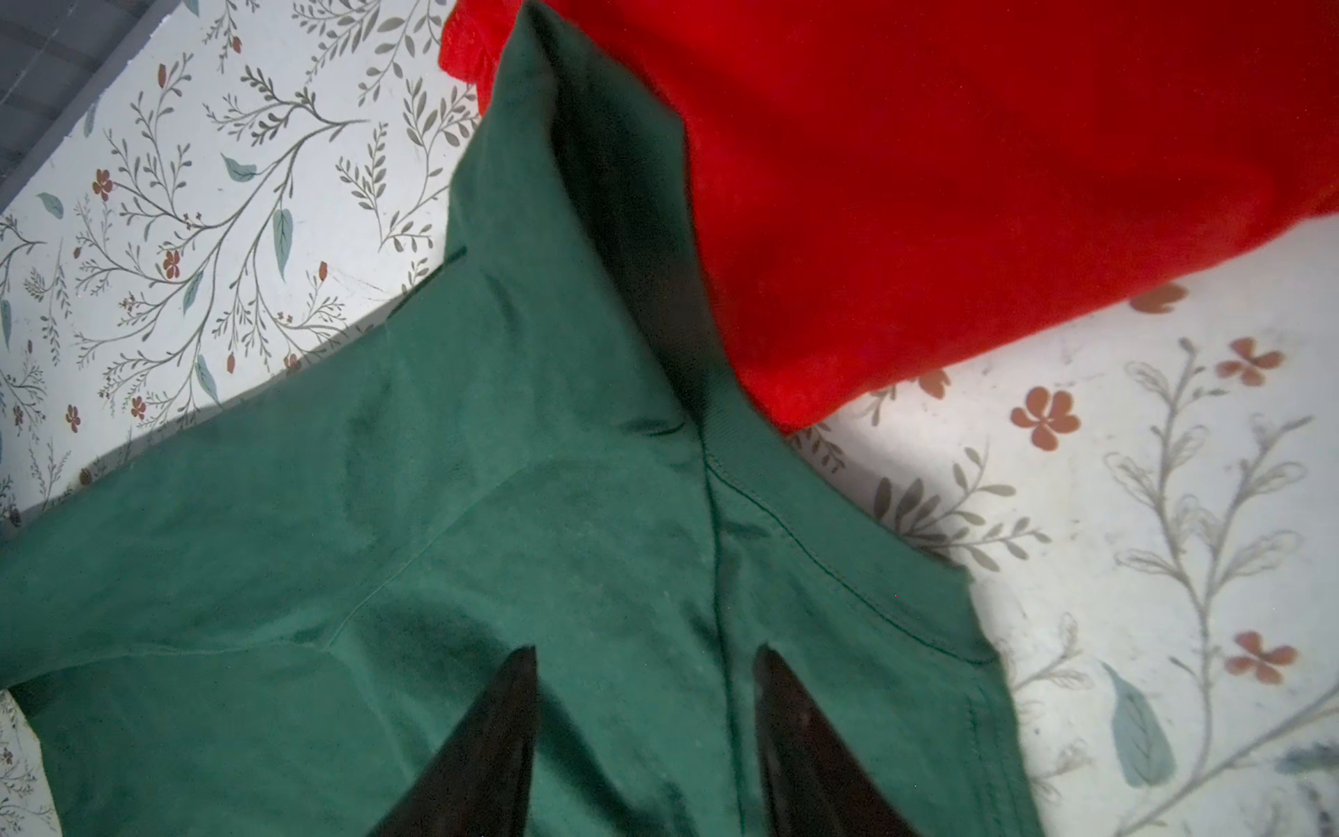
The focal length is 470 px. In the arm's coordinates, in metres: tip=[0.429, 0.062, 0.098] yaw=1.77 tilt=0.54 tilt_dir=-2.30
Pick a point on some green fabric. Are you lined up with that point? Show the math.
Green fabric: pixel (499, 483)
Spot straight below the gripper: (711, 555)
Gap right in the image ≈ -0.082 m
Gap up in the image ≈ 0.020 m
Image right, in the arm's axes = (cos(yaw), sin(yaw)) = (cos(1.77), sin(1.77)) = (-0.198, 0.980)
Image up, in the arm's axes = (-sin(yaw), cos(yaw)) = (-0.980, -0.198)
Move = gap right × image right + gap up × image up = -0.082 × (-0.198, 0.980) + 0.020 × (-0.980, -0.198) = (-0.003, -0.084) m
Goal = tip + move = (0.429, 0.062) + (-0.003, -0.084) = (0.426, -0.022) m
Length of the move = √((-0.003)² + (-0.084)²) = 0.084 m
Lined up (within 0.02 m)? 0.084 ≥ 0.02, so no
